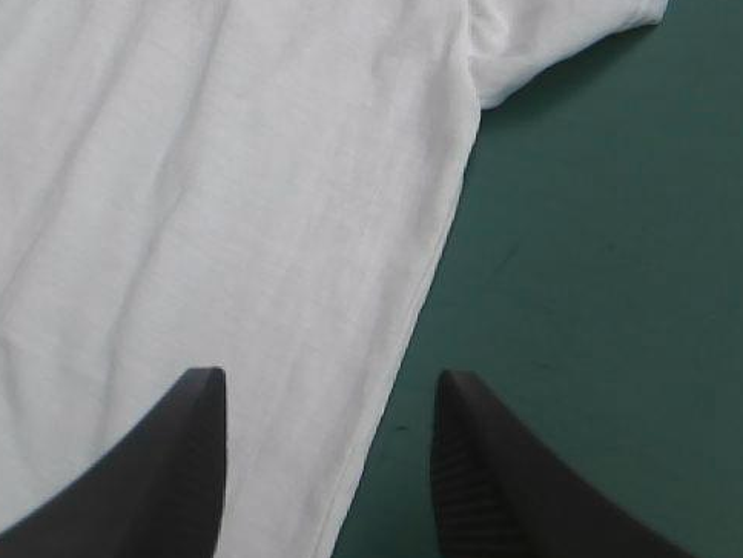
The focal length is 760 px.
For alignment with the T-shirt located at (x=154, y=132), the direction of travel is left.
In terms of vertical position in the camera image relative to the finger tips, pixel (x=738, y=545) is further down.
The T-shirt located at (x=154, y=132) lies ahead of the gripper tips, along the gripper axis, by 8.9 inches.
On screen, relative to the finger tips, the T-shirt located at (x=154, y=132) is higher.
